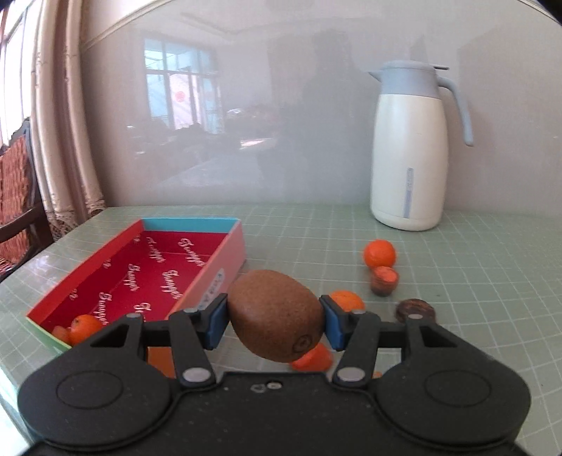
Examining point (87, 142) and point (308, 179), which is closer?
point (308, 179)

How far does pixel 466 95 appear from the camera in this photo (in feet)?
1.105

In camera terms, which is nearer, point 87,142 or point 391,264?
point 391,264

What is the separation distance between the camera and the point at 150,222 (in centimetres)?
35.5

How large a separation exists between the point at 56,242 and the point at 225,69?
1.762ft

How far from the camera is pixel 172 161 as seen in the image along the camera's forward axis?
0.574 metres

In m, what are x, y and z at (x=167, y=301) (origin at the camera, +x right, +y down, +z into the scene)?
(-0.121, 0.071, 0.272)

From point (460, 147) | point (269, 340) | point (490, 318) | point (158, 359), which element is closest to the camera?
point (269, 340)

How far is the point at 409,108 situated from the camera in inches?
11.82

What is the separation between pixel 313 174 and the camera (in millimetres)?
503

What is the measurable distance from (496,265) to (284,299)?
0.335 m

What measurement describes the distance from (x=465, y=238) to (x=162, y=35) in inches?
29.38

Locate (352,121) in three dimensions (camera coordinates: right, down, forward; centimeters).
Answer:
(14.4, -21.7, 43.7)

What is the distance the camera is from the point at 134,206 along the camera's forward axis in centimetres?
60.5

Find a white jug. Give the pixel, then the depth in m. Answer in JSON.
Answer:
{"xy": [409, 154], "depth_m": 0.323}

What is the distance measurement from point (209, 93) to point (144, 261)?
36.8 cm

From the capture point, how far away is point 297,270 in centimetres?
31.4

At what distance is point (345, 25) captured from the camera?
0.349m

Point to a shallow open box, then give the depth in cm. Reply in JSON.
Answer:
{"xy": [228, 254], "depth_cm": 28.1}

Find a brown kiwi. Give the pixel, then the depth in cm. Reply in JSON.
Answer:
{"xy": [276, 316], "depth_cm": 10.4}
